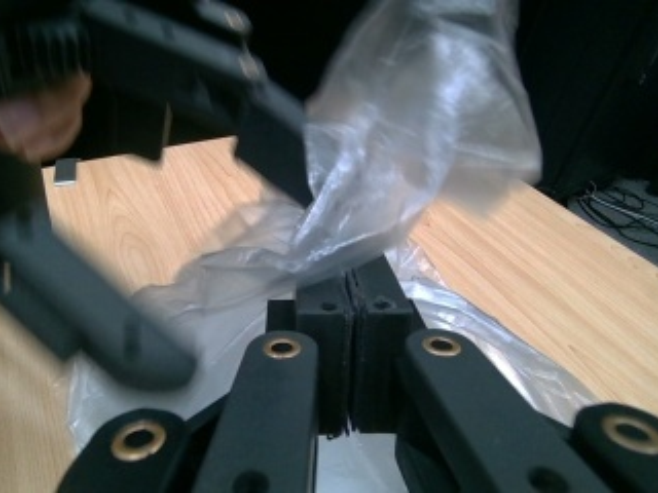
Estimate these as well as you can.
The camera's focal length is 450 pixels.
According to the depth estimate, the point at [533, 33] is 55.7 in from the camera.
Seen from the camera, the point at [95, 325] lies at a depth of 2.4 in.
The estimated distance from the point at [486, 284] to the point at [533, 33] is 51.2 in.
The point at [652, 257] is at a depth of 65.6 in.
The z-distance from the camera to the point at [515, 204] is 21.1 in.
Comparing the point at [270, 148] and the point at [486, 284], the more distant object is the point at [486, 284].
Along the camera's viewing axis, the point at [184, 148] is 21.0 in out.
